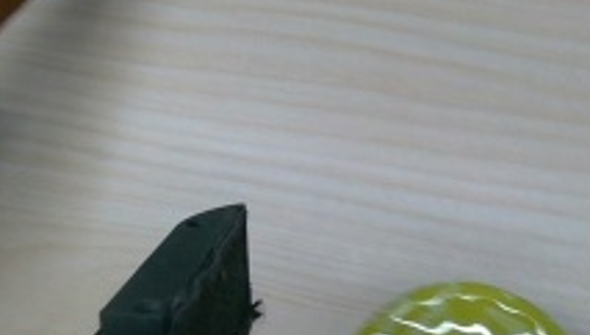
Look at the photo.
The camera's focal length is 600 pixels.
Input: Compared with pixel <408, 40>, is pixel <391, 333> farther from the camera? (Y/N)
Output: N
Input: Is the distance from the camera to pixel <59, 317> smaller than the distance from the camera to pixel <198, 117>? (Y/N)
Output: Y
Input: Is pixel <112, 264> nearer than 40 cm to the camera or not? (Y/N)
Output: Y
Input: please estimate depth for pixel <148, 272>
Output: 7.9 cm
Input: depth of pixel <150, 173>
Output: 19.8 cm
